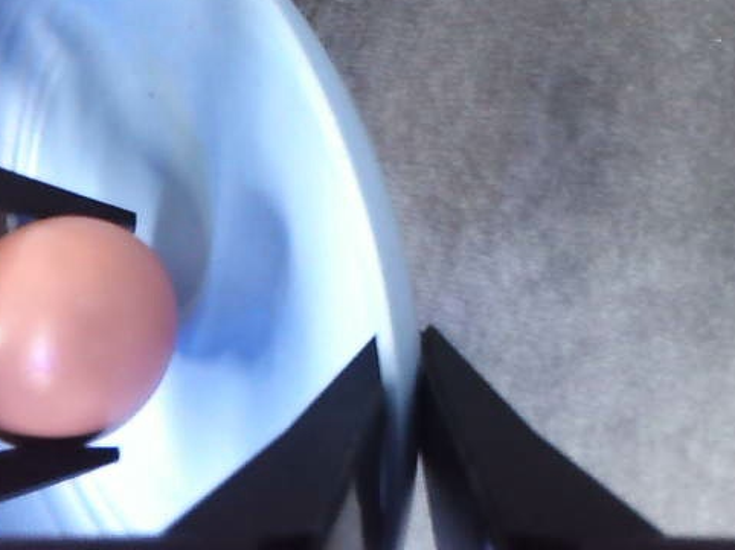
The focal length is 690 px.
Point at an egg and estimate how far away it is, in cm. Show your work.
Pixel: (61, 320)
Opposite edges: (60, 217), (60, 438)
Apparent span = 438 − 217 = 221 px
Real span ≈ 4.9 cm
Depth = focal length × real span ÷ apparent span = 690 × 4.9 ÷ 221 = 15.3 cm
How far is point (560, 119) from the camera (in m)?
0.217
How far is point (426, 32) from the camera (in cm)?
25.4
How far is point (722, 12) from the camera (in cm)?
18.9
